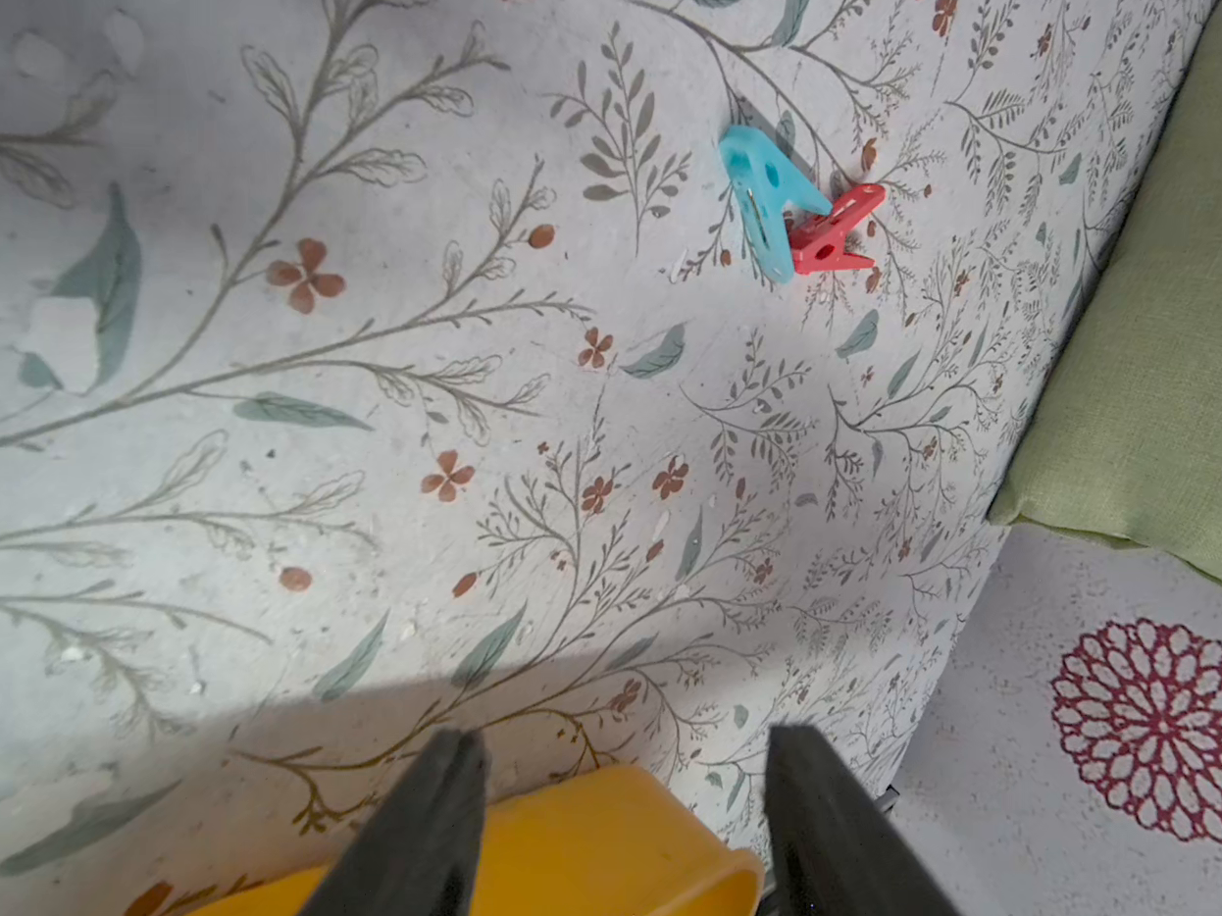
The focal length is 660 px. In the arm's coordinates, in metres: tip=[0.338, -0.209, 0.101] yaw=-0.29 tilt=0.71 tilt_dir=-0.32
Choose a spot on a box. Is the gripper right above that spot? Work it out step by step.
Box: pixel (724, 866)
Where the gripper would land: (378, 462)
Offset right in the picture: about 0.068 m
Offset up in the picture: about -0.158 m
Picture right, in the arm's axes = (cos(yaw), sin(yaw)) = (cos(-0.29), sin(-0.29)) = (0.958, -0.286)
Picture up, in the arm's axes = (-sin(yaw), cos(yaw)) = (0.286, 0.958)
Move = offset right * picture right + offset up * picture up = 0.068 * (0.958, -0.286) + (-0.158) * (0.286, 0.958) = (0.020, -0.171) m
Target = tip + move = (0.338, -0.209) + (0.020, -0.171) = (0.358, -0.380) m
Length of the move = sqrt(0.020^2 + (-0.171)^2) = 0.172 m
Lined up (within 0.02 m)? 0.172 >= 0.02, so no
